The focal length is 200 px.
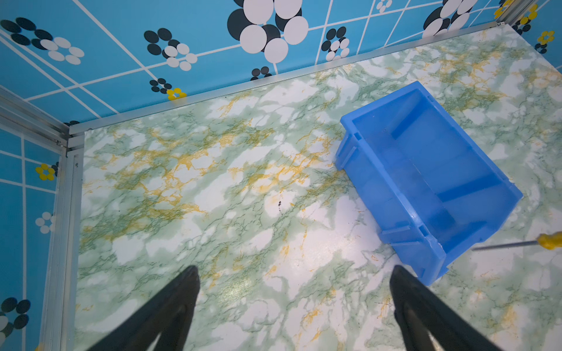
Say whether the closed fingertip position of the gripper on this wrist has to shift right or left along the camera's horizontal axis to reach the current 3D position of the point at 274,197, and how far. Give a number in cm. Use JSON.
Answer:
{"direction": "left", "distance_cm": 2.6}

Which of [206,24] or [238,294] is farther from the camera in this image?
[206,24]

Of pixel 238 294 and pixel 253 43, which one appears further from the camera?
pixel 253 43

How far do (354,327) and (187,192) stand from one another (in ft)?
1.097

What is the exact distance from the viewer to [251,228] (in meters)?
0.332

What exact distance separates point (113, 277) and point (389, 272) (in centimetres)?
42.9

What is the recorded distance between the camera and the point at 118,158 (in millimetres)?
364

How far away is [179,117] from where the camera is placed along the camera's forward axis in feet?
1.315

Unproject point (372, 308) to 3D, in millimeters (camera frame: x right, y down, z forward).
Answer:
(127, 204, 299)

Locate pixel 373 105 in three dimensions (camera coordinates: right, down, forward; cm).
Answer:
(12.8, -8.5, 29.6)

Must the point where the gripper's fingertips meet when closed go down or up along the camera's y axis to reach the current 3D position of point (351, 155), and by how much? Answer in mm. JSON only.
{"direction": "up", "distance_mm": 65}

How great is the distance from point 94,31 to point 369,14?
1.681 feet

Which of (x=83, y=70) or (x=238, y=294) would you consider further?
(x=83, y=70)

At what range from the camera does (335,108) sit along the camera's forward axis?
427mm

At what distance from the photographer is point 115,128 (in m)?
0.386

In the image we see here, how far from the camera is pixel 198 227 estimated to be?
0.328 meters

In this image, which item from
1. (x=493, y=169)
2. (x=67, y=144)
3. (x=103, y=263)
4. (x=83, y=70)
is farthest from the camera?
(x=67, y=144)

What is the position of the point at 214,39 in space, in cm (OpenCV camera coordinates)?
(-14.0, -22.1, 36.6)

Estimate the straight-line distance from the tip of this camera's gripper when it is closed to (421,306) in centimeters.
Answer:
5.4

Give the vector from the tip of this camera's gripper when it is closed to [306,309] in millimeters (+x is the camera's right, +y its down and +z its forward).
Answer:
(27, 152, 200)

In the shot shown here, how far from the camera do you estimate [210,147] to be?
1.247 feet

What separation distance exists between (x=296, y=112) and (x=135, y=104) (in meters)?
0.341

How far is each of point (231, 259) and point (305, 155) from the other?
8.43 inches

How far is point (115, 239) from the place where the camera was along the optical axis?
31.5 cm

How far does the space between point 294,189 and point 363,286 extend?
18.1 cm

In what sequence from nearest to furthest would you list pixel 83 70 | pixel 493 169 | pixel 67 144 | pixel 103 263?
pixel 493 169 → pixel 103 263 → pixel 83 70 → pixel 67 144

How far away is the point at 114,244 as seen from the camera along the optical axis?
31.2cm
